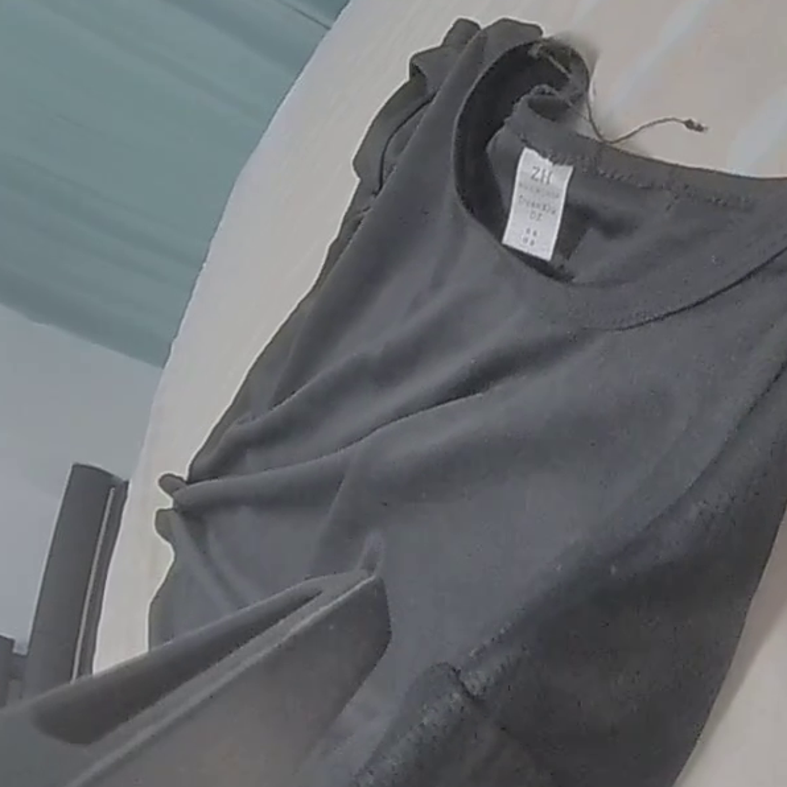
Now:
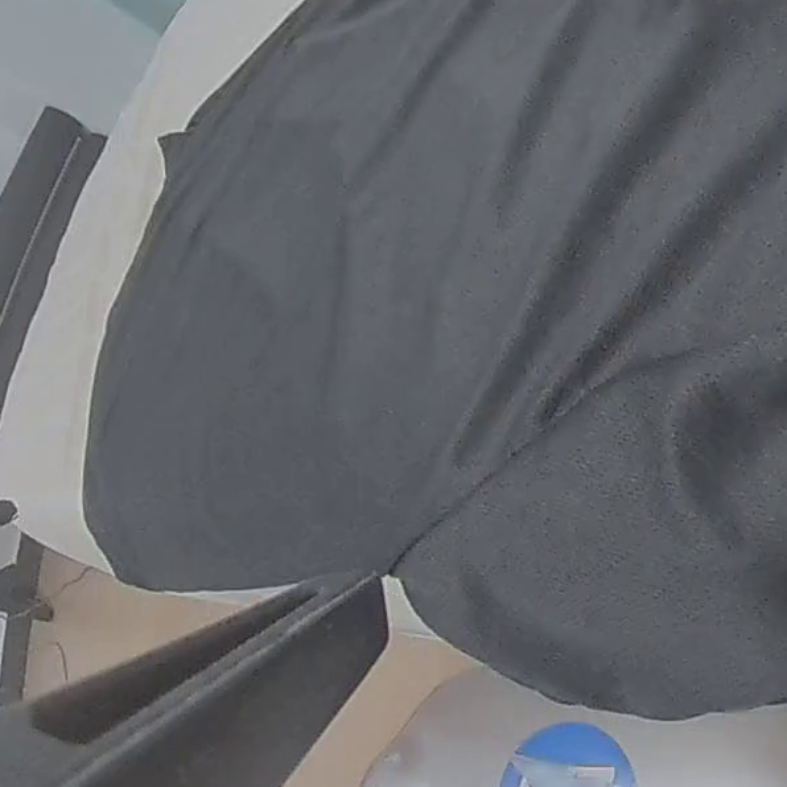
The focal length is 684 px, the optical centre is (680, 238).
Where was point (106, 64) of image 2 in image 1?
[118, 409]
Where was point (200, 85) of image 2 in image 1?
[179, 463]
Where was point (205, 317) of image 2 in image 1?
hidden
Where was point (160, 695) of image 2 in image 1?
on the gripper
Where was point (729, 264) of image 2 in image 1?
out of view
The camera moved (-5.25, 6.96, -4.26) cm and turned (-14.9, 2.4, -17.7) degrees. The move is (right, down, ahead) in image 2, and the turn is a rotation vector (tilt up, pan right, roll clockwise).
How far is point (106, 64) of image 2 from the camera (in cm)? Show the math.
Match in image 1: (118, 409)
Lens distortion: too large to triangulate
Depth by eye ≈ 196.9 cm
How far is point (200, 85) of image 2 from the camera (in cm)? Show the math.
Match in image 1: (179, 463)
Lens distortion: too large to triangulate
Depth by eye ≈ 62.7 cm
